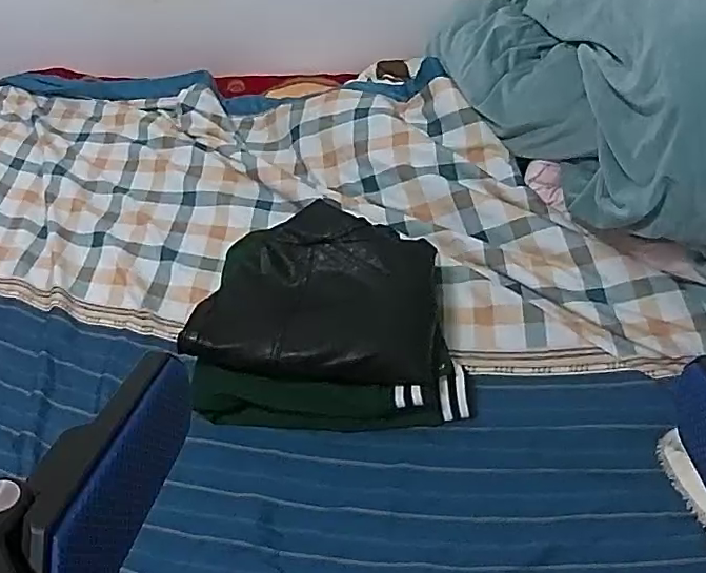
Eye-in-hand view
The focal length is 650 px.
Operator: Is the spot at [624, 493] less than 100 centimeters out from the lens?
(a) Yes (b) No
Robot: (a) Yes
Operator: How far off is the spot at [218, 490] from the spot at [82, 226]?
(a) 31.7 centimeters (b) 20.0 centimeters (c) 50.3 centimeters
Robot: (c) 50.3 centimeters
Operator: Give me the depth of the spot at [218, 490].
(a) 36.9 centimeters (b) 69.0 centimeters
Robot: (b) 69.0 centimeters
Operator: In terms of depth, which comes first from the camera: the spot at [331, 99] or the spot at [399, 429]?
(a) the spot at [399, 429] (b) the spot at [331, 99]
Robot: (a) the spot at [399, 429]
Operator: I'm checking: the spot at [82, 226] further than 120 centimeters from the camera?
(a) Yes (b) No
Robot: (b) No
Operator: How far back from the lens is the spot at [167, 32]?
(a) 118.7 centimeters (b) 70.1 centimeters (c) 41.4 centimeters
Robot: (a) 118.7 centimeters
